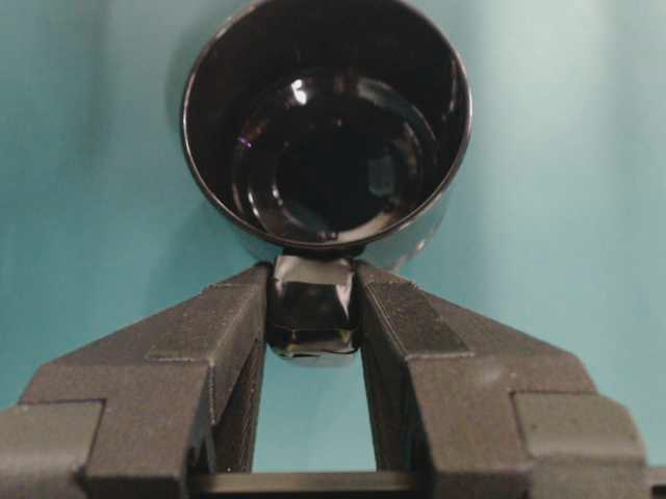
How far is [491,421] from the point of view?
0.07 m

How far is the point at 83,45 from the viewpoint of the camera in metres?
0.22

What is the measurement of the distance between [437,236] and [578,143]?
0.179 ft

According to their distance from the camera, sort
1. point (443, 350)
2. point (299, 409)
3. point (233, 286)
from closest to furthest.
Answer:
point (443, 350)
point (233, 286)
point (299, 409)

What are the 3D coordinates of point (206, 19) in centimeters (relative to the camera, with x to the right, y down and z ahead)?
(-3.9, -7.7, 22.4)

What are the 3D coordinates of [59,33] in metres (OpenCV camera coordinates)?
(-0.089, -0.072, 0.224)

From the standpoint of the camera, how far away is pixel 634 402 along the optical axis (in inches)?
7.58

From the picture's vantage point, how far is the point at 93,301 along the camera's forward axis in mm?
205

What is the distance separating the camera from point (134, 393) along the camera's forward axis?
7.8cm

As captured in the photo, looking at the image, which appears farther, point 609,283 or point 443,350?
point 609,283

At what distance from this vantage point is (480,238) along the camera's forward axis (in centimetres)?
20.5

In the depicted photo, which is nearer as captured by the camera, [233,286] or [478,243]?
[233,286]

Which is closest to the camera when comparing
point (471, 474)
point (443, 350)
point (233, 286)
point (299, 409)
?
point (471, 474)

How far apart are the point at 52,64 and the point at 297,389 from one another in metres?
0.14

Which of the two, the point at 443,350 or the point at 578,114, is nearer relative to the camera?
the point at 443,350

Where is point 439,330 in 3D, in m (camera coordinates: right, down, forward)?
(0.019, 0.014, 0.106)

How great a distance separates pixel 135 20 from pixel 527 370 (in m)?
0.19

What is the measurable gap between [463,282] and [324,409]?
0.06 m

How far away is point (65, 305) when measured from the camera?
0.671 feet

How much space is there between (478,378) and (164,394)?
39 millimetres

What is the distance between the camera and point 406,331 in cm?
10.6

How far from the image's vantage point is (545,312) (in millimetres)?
199

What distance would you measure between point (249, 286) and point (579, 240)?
0.394 ft
